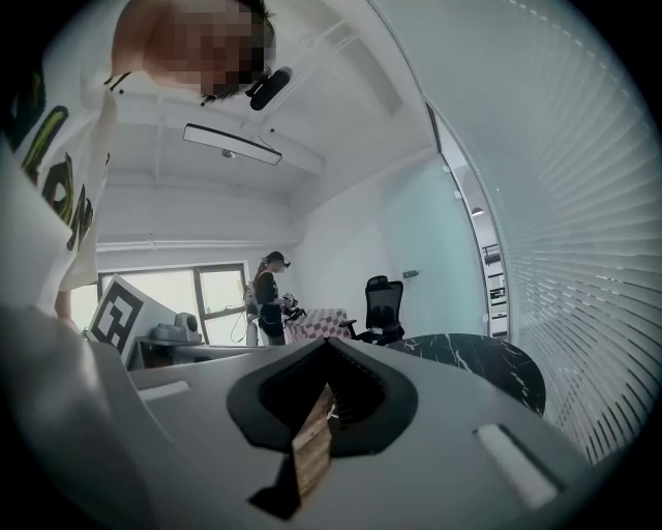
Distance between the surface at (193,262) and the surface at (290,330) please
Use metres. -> Around 2.147 metres.
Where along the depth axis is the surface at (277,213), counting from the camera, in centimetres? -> Around 342.7 centimetres.
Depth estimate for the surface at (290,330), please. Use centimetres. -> Around 172.3 centimetres.
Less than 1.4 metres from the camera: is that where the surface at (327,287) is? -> No.
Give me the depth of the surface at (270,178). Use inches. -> Around 115.2 inches.
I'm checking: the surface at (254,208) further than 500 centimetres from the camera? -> No.
